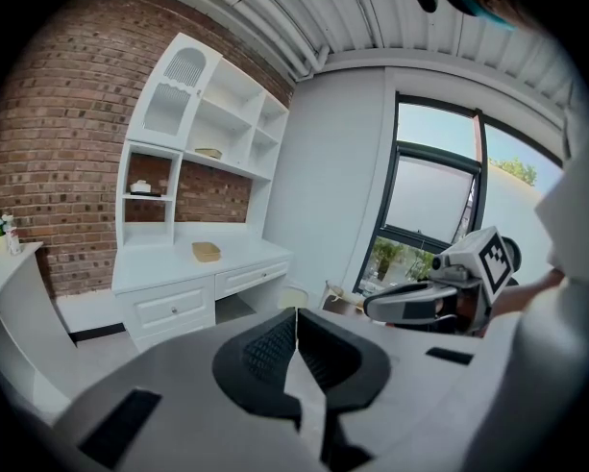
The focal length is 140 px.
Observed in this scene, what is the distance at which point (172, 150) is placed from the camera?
1.763 ft

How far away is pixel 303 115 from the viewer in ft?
4.42

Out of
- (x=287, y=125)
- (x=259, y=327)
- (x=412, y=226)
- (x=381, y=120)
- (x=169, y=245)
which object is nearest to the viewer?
(x=259, y=327)

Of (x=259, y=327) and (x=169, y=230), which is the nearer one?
(x=259, y=327)

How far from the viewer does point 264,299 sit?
4.173 ft

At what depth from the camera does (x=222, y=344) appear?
50mm

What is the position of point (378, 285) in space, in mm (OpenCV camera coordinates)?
(847, 508, 1308)

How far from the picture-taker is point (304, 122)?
134.5 cm

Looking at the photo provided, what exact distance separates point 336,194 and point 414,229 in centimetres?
87.2

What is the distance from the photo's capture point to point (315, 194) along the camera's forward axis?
4.345 ft

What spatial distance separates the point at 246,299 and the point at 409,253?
1.72 m

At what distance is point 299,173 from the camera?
1406 mm

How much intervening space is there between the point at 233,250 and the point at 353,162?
116.7 cm

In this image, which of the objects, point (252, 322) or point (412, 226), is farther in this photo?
point (412, 226)

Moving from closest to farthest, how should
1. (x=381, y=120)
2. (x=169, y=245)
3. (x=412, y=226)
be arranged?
(x=169, y=245), (x=381, y=120), (x=412, y=226)

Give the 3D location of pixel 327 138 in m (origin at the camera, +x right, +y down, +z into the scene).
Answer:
(0.314, -0.938, 1.227)

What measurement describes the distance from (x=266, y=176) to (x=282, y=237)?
26.68 inches

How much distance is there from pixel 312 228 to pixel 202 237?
3.062 feet

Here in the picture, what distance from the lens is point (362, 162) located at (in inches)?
42.51

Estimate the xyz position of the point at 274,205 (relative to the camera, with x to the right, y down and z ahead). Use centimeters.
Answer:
(-22.7, -34.7, 159.9)

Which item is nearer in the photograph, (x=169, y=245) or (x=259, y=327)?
(x=259, y=327)

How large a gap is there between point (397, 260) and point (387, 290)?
1429 mm

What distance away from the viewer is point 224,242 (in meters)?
0.94
